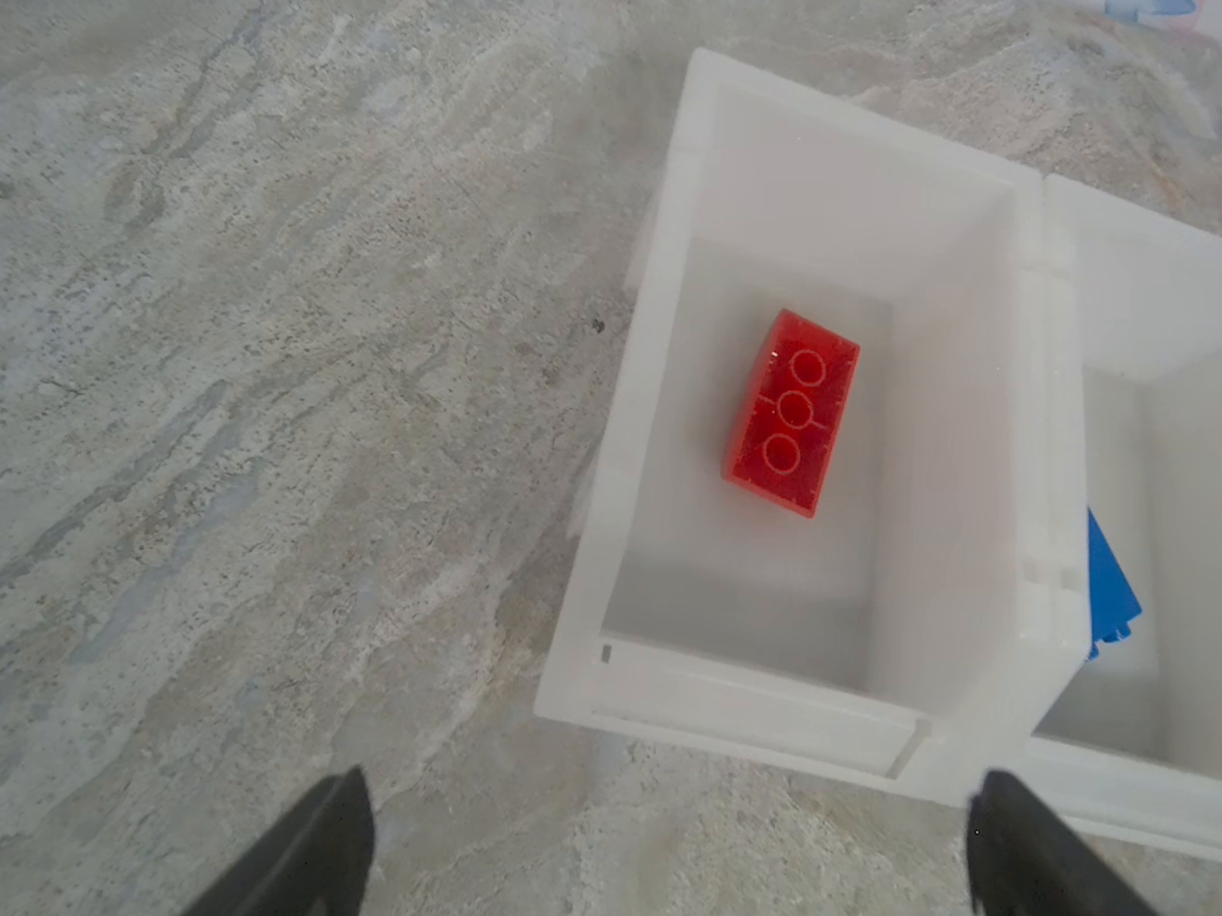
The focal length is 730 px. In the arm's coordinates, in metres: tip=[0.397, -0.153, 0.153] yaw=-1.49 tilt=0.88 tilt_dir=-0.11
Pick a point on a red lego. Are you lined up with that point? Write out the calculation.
Red lego: at (782, 444)
Where the gripper would land, going straight down: (556, 764)
Gap right in the image ≈ 0.070 m
Gap up in the image ≈ 0.092 m
Image right, in the arm's axes = (cos(yaw), sin(yaw)) = (cos(-1.49), sin(-1.49)) = (0.081, -0.997)
Image up, in the arm's axes = (-sin(yaw), cos(yaw)) = (0.997, 0.081)
Move = gap right × image right + gap up × image up = 0.070 × (0.081, -0.997) + 0.092 × (0.997, 0.081) = (0.097, -0.062) m
New position = tip + move = (0.397, -0.153) + (0.097, -0.062) = (0.494, -0.215) m
Length of the move = √(0.097² + (-0.062)²) = 0.115 m
Lined up (within 0.02 m)? 0.115 ≥ 0.02, so no
